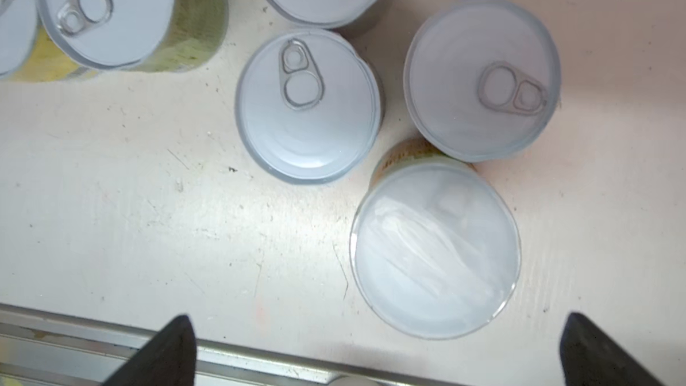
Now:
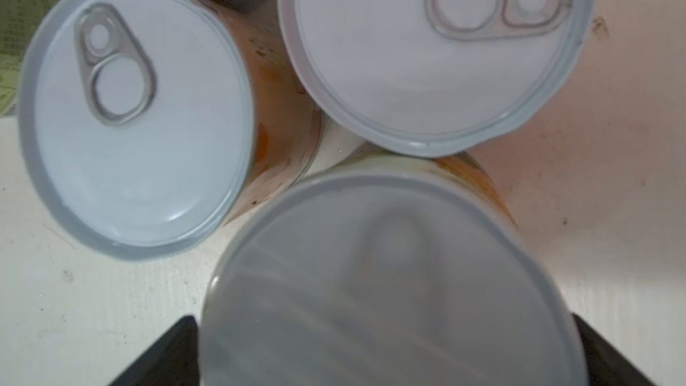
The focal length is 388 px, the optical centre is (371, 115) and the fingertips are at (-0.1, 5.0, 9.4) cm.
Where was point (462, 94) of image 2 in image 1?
[487, 134]
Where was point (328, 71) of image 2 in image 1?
[422, 110]
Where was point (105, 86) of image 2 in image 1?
[292, 86]
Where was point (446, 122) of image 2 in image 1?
[476, 145]
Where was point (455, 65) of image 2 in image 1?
[486, 120]
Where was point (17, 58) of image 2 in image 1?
[199, 42]
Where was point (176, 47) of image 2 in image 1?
[339, 74]
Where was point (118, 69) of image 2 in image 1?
[302, 79]
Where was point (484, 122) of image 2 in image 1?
[495, 149]
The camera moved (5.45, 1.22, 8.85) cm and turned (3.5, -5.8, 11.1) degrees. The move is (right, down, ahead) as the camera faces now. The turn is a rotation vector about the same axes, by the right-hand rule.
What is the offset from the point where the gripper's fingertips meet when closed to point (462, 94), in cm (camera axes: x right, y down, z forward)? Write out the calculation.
In image 1: (487, 134)
Lens distortion: small
Corrected for the turn = (487, 134) rotated by (-3.5, 5.8, -11.1) degrees = (535, 131)
Shift in x = 535 − 462 = 73 px
Pixels from centre = 535 − 371 = 164 px
Depth = (focal length × move right − pixels from centre × move ahead) ÷ shift = (388 × 5.45 − 164 × 8.85) ÷ 73 = (2114.6 − 1451.4) ÷ 73 = 663.2 ÷ 73 = 9.1 cm
Right of the camera = (x − centre x) × depth ÷ focal length = (462 − 371) × 9.1 ÷ 388 = 2.1 cm
Down from the camera = (y − centre y) × depth ÷ focal length = (94 − 115) × 9.1 ÷ 388 = -0.5 cm
Offset = (right, down, depth) − fingertips = (2.1, -0.5, 9.1) − (-0.1, 5.0, 9.4) = (2.2, -5.5, -0.3) cm
Is that point where the fingertips would close? no
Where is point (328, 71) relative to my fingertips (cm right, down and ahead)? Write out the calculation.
In image 1: (422, 110)
Lens distortion: small
Corrected for the turn = (422, 110) rotated by (-3.5, 5.8, -11.1) degrees = (463, 120)
Shift in x = 463 − 328 = 135 px
Pixels from centre = 463 − 371 = 92 px
Depth = (focal length × move right − pixels from centre × move ahead) ÷ shift = (388 × 5.45 − 92 × 8.85) ÷ 135 = (2114.6 − 814.2) ÷ 135 = 1300.4 ÷ 135 = 9.6 cm
Right of the camera = (x − centre x) × depth ÷ focal length = (328 − 371) × 9.6 ÷ 388 = -1.1 cm
Down from the camera = (y − centre y) × depth ÷ focal length = (71 − 115) × 9.6 ÷ 388 = -1.1 cm
Offset = (right, down, depth) − fingertips = (-1.1, -1.1, 9.6) − (-0.1, 5.0, 9.4) = (-1.0, -6.1, 0.2) cm
Is that point where the fingertips would close? no
